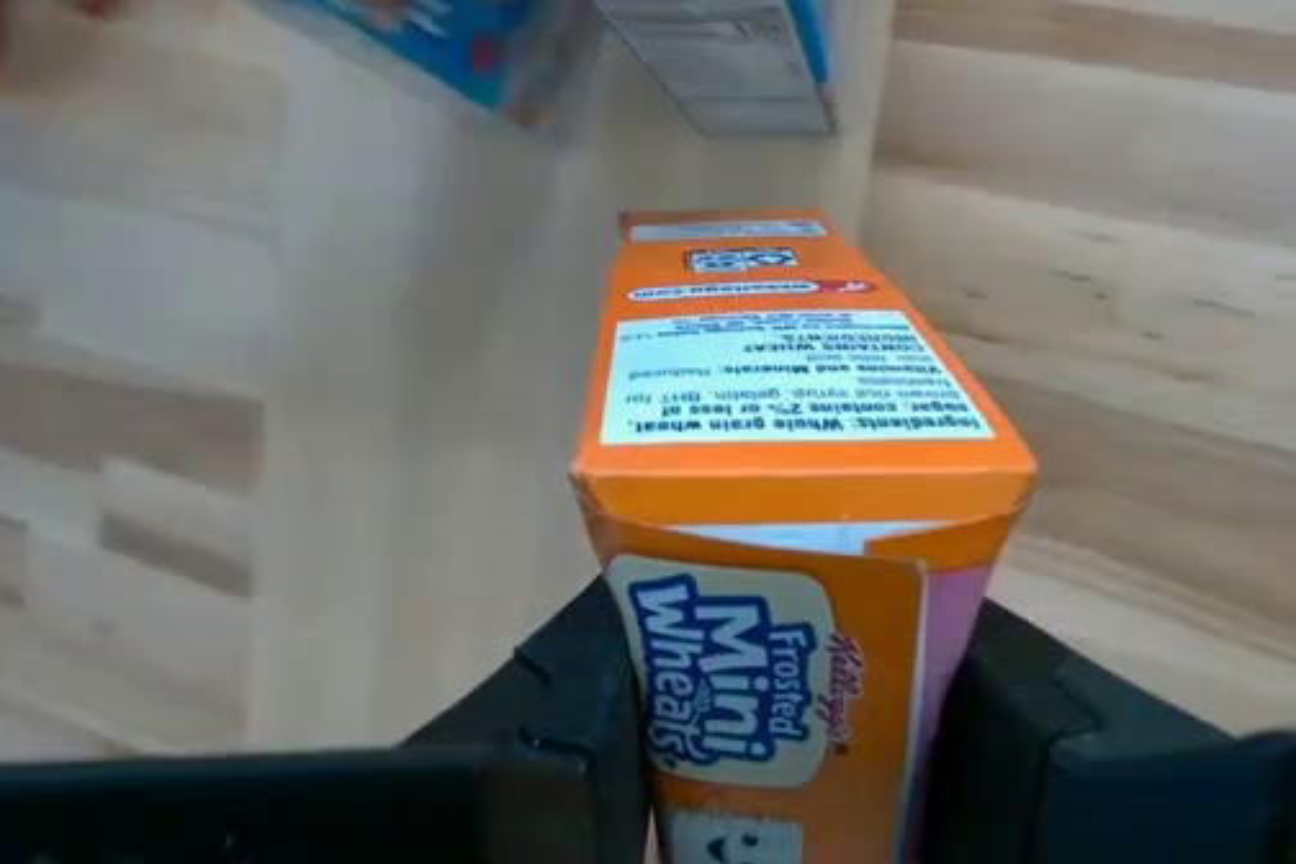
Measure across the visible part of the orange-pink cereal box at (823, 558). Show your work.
Real span ≈ 3.2 cm
Endpoints: (597, 558), (999, 558)
Span in the image = 999 - 597 = 402 px
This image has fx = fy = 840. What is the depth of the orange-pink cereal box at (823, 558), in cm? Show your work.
Depth = focal length · real span / span in the image = 840 · 3.2 / 402 = 6.7 cm
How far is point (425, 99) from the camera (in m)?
0.272
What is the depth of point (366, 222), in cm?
28.3
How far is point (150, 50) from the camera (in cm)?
34.9
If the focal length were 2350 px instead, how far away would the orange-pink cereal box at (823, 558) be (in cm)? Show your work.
Depth = focal length · real span / span in the image = 2350 · 3.2 / 402 = 18.7 cm
